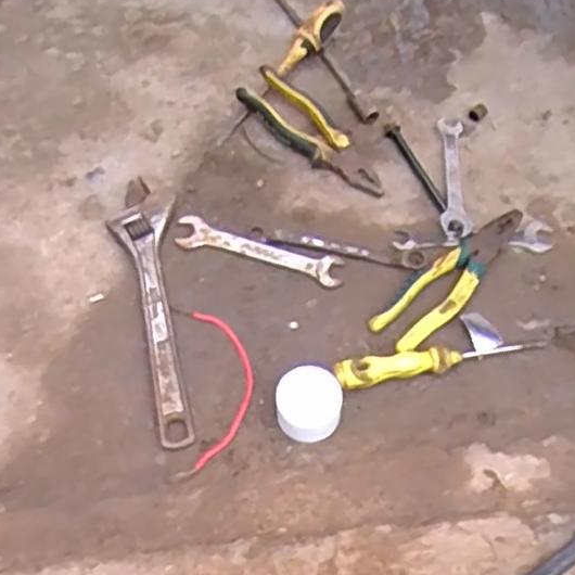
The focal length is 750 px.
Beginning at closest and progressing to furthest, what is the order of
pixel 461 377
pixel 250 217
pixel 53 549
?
pixel 53 549 → pixel 461 377 → pixel 250 217

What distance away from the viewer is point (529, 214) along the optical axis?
0.77 m

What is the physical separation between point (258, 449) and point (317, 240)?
0.22m

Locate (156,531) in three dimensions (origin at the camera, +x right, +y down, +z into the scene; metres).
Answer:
(-0.111, 0.207, 0.632)

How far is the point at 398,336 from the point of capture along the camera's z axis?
71.4 centimetres

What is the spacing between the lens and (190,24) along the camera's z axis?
0.88 metres

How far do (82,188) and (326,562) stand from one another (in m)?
0.45

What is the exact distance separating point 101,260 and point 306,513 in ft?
1.05

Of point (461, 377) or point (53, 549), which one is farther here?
point (461, 377)

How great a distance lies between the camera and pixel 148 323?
2.337 ft

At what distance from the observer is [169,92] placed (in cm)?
83.4

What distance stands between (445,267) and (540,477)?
0.701ft

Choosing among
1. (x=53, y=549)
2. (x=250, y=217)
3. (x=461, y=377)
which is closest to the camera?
(x=53, y=549)

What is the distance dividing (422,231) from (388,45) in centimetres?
23.9

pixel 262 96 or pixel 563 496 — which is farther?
pixel 262 96

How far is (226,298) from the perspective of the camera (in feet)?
2.42

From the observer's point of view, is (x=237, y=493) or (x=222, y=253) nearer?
(x=237, y=493)

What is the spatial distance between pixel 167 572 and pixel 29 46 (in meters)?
0.59

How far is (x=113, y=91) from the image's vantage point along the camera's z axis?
2.740 feet

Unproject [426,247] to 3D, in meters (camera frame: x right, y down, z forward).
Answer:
(0.138, -0.039, 0.750)

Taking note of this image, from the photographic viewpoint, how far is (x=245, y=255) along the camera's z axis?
0.76 m

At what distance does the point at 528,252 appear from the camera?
750 mm

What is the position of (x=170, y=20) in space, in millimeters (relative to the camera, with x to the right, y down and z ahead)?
(-134, -307, 873)
